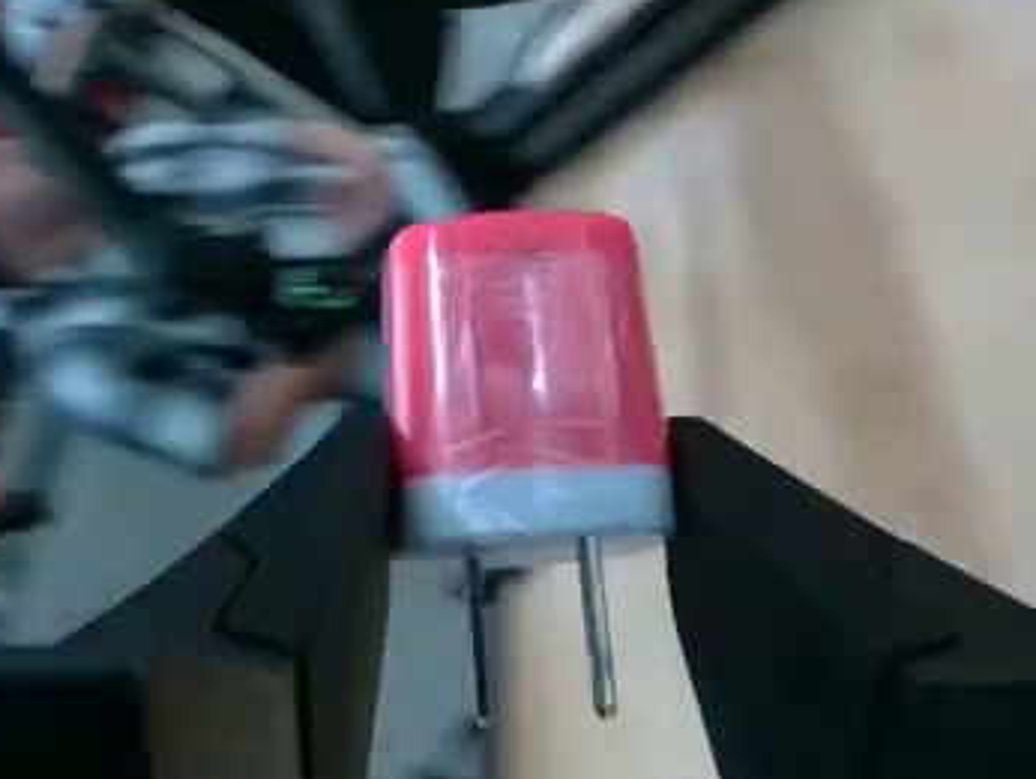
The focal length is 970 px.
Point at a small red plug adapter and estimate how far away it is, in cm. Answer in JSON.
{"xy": [510, 373], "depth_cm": 9.7}
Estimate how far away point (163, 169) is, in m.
1.263
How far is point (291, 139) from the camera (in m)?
1.334
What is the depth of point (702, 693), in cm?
9.1
